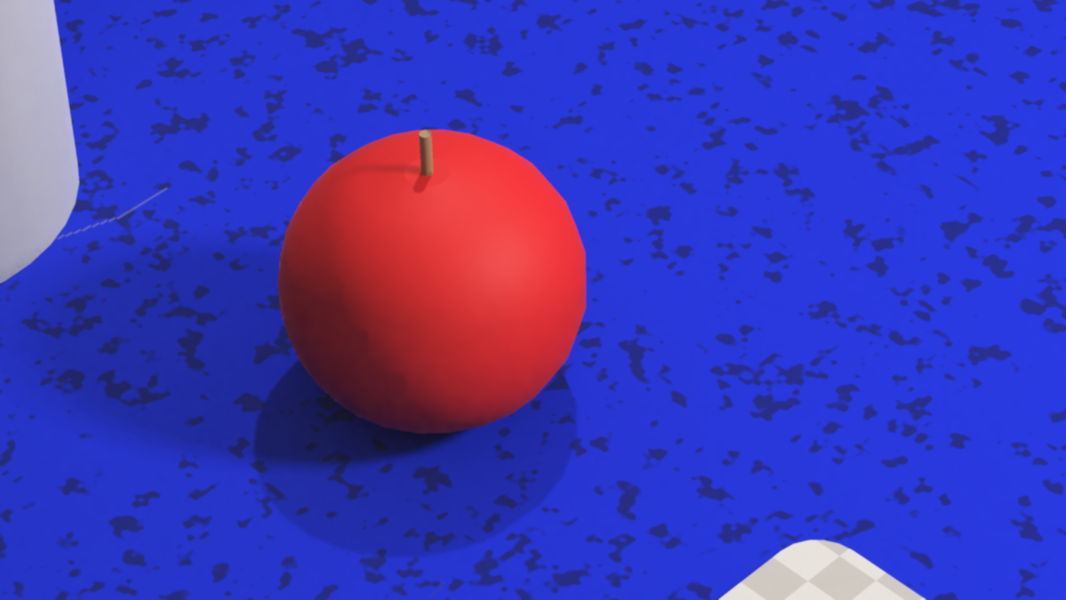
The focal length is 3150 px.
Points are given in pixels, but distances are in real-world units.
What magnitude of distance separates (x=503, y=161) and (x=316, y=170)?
0.323 feet

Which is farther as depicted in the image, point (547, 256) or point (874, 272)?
point (874, 272)

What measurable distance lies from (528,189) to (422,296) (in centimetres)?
3.5

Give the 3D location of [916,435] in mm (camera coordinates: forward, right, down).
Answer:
(673, 82, 29)

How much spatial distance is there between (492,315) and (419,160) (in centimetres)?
3.7

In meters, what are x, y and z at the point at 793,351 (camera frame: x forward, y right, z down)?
(0.693, 0.057, 0.011)

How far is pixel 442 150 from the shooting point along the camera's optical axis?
0.653 metres

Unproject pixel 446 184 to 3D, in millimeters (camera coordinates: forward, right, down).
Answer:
(644, -18, -24)

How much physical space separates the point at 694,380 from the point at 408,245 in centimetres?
8.4

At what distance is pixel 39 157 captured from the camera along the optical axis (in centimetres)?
70.8

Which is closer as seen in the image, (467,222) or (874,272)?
(467,222)

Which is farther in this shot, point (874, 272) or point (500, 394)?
point (874, 272)

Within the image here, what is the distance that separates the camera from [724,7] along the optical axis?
0.787 metres

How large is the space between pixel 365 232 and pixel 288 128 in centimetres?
12.0

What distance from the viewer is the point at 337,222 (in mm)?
644

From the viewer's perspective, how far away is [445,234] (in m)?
0.637

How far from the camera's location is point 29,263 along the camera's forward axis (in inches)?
28.30

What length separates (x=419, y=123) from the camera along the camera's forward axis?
0.755 m

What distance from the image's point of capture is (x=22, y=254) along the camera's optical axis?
0.716m

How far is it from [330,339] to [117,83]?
15.1 centimetres

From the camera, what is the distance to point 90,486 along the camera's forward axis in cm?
66.6
